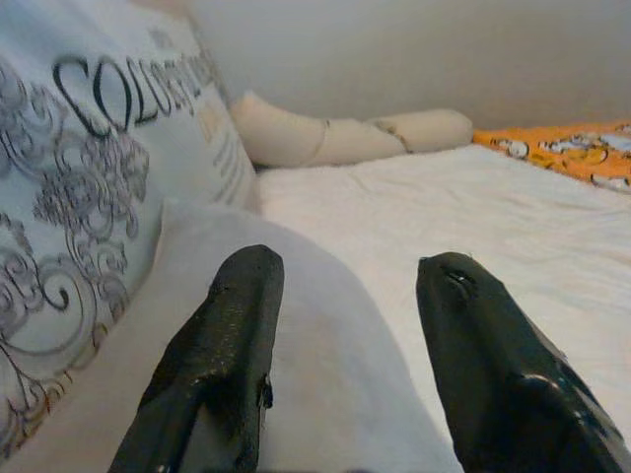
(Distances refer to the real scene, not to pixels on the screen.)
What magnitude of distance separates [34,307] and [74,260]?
38 mm

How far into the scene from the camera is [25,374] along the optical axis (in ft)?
0.558

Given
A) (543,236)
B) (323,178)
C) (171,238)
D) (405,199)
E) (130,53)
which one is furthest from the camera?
(323,178)

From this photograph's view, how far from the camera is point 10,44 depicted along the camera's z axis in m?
0.224

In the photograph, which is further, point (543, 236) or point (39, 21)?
point (543, 236)

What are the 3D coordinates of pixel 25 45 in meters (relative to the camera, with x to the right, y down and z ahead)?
(-0.175, -0.115, 0.236)

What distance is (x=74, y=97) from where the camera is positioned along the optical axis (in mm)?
263

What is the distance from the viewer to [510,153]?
1.082 meters

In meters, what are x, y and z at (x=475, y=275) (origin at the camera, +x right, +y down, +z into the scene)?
(0.032, 0.008, 0.083)

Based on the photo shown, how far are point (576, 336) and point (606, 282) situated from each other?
144 mm

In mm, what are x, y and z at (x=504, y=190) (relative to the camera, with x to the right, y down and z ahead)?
(402, -105, 868)

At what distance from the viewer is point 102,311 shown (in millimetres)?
224

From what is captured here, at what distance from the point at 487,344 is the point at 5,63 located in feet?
0.886

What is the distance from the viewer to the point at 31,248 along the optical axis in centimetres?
18.8

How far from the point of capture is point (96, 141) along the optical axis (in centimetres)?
27.0

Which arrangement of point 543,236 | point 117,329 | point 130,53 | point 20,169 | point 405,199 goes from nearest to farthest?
point 20,169 → point 117,329 → point 130,53 → point 543,236 → point 405,199

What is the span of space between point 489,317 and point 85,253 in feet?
0.730

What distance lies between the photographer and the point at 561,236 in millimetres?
675

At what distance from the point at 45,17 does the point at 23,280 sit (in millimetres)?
199

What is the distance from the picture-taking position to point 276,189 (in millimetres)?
962

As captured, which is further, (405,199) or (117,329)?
(405,199)

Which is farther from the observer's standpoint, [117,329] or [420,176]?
[420,176]

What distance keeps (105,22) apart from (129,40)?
0.039m
